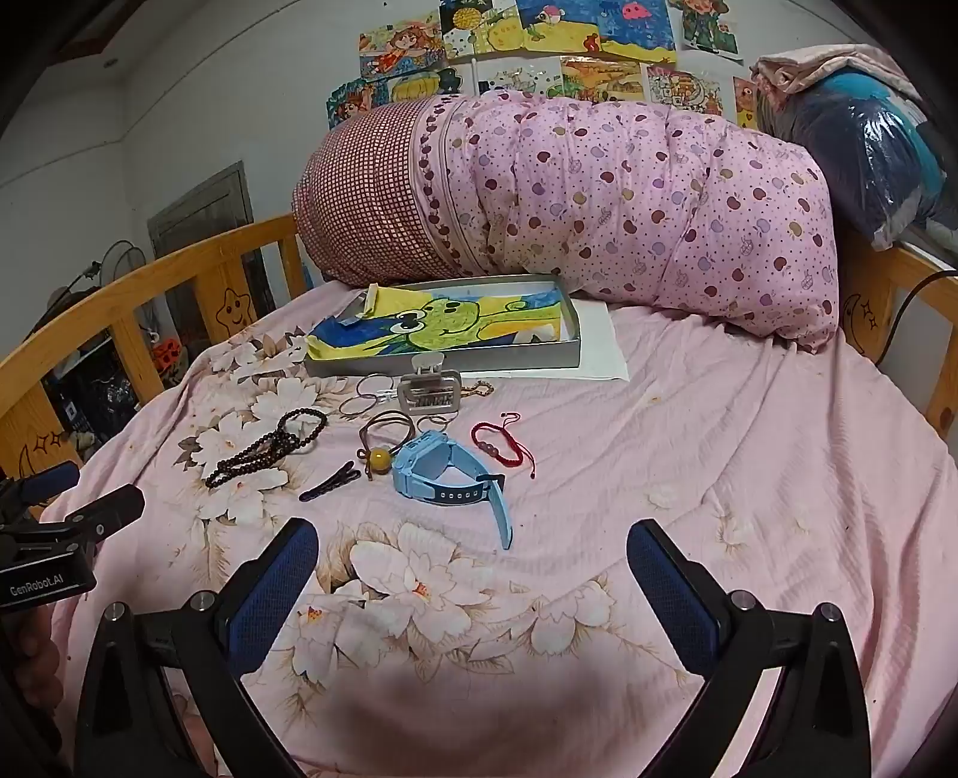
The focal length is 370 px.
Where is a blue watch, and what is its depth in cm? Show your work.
Location: (424, 458)
Opposite edges: (399, 451), (506, 508)
Size in the image = √((506 − 399)² + (508 − 451)²) = 121 px
Physical size ≈ 8.8 cm
Distance from the camera = focal length × physical size ÷ size in the image = 370 × 8.8 ÷ 121 = 26.9 cm
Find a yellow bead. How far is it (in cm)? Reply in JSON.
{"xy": [381, 460], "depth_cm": 29.3}
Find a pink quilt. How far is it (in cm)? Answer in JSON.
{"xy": [430, 649], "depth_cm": 17.4}
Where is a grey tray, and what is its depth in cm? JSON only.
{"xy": [560, 352], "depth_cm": 40.0}
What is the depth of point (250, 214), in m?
1.187
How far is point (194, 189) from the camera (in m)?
1.127
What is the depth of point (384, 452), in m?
0.296
